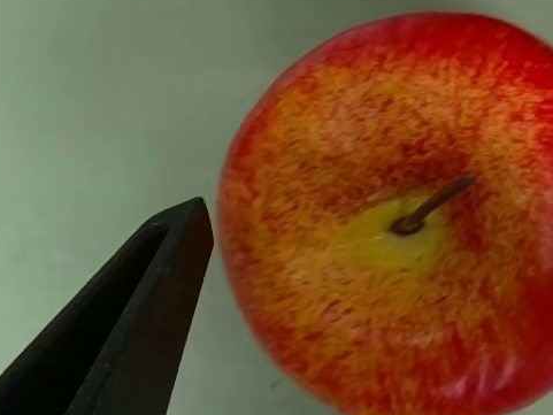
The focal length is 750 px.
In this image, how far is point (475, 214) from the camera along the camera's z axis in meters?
0.114

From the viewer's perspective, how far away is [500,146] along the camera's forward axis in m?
0.111

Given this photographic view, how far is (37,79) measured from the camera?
0.724 feet

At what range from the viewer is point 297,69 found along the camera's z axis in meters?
0.129

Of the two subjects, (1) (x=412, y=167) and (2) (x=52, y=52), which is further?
(2) (x=52, y=52)

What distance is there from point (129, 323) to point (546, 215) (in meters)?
0.061

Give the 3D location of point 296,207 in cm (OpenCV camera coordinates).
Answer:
(0.4, 0.0, 12.5)

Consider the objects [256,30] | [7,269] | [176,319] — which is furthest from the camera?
[7,269]

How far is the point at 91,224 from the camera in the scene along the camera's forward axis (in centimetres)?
21.5

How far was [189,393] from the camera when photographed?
205mm

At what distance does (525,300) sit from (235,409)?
0.110 metres

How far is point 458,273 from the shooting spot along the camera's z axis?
0.116 m

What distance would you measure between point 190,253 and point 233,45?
0.098 meters

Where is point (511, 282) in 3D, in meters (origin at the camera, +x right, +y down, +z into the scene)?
(0.036, 0.011, 0.110)

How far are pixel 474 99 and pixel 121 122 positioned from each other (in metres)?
0.122

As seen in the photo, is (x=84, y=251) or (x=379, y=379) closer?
(x=379, y=379)

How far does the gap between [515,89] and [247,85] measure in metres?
0.100

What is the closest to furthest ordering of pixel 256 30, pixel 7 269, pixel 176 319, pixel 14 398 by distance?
pixel 14 398 → pixel 176 319 → pixel 256 30 → pixel 7 269

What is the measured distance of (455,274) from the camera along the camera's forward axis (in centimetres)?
11.6

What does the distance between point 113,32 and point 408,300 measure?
0.424 feet

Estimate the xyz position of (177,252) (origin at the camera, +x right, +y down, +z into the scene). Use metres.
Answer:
(-0.013, 0.006, 0.110)

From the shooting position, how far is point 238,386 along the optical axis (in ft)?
0.657

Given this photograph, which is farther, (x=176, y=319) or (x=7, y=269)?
(x=7, y=269)
